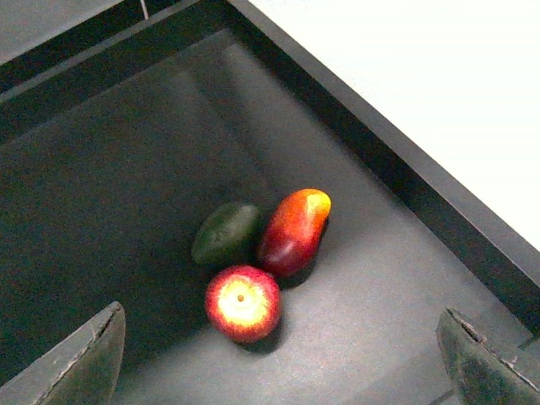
From this vantage point, how far off is the apple seen at (242, 298) (centimeters)? Reply in plain English.
38.1 centimeters or so.
What's the spatial distance between the red fruit seen at (291, 239) and the green fruit seen at (226, 238) (centimeters)? Reply in plain English.
About 7.7 centimeters.
Tell me how wide the apple seen at (242, 298) is. Answer in centimeters. Reply in plain English.
Maybe 7.5 centimeters.
